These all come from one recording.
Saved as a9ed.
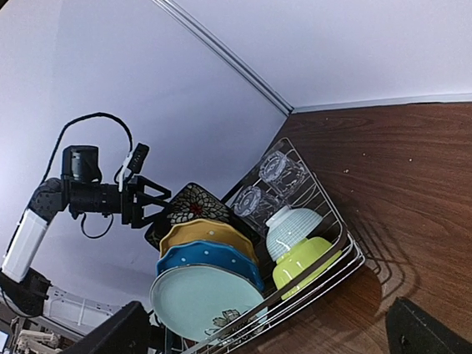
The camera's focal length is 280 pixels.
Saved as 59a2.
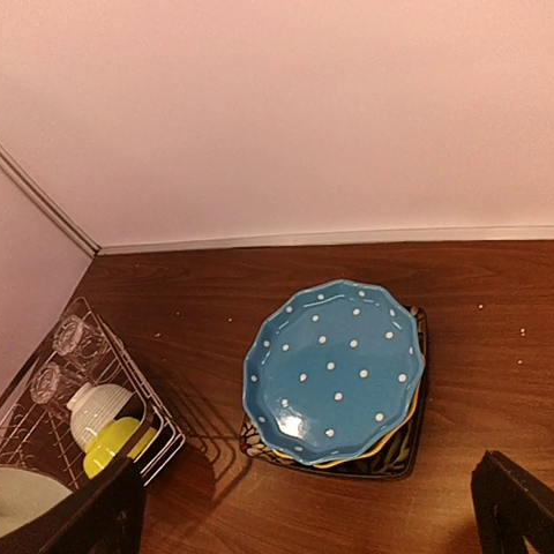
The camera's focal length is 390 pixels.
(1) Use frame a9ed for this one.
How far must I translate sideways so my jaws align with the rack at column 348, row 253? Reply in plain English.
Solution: Best guess: 4.1 in to the right.
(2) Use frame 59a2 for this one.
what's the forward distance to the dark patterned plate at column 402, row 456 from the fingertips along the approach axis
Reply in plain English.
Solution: 6.9 in from the fingertips.
